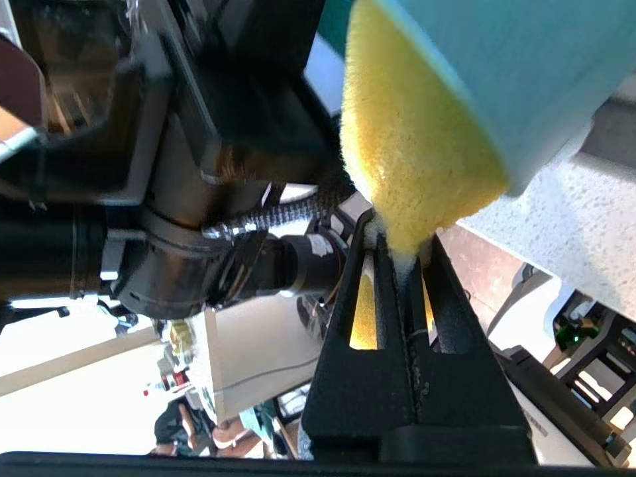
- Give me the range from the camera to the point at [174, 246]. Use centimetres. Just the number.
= 19.0
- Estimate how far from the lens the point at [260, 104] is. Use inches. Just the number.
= 5.6
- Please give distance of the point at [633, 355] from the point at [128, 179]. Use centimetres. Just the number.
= 103.4
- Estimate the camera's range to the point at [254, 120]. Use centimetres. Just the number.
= 13.5
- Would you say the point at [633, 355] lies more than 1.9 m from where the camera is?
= Nope.
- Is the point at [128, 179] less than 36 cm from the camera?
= Yep.
